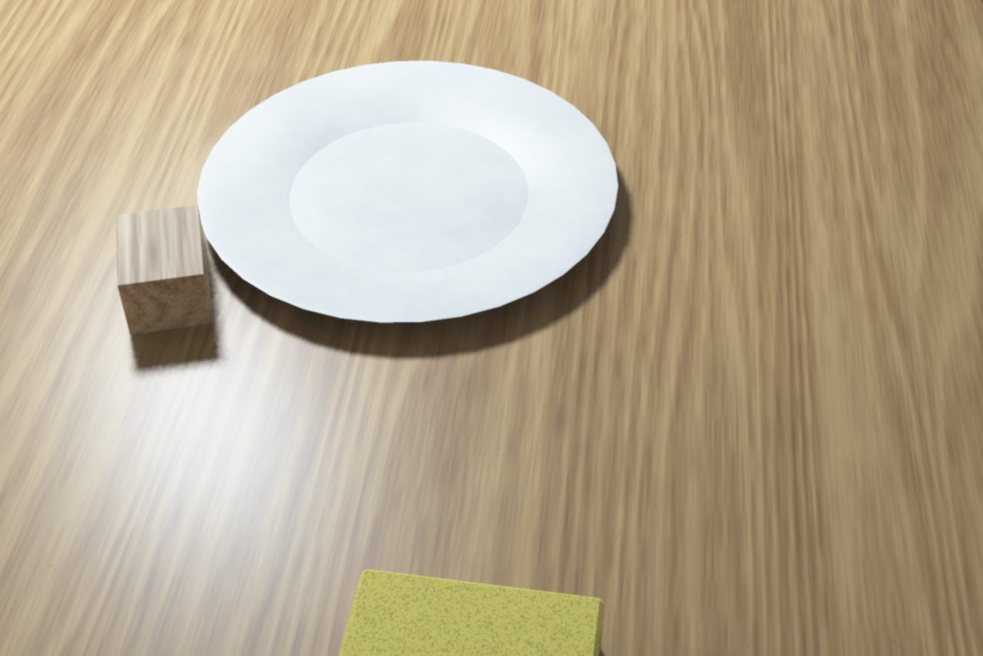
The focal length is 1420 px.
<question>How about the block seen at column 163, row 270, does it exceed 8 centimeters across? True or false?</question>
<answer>False.</answer>
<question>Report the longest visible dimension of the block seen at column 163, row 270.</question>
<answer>6.9 centimeters, roughly.</answer>
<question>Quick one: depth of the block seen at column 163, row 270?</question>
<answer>It's about 76.5 centimeters away.</answer>
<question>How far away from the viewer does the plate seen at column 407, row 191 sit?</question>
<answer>Roughly 86.4 centimeters.</answer>
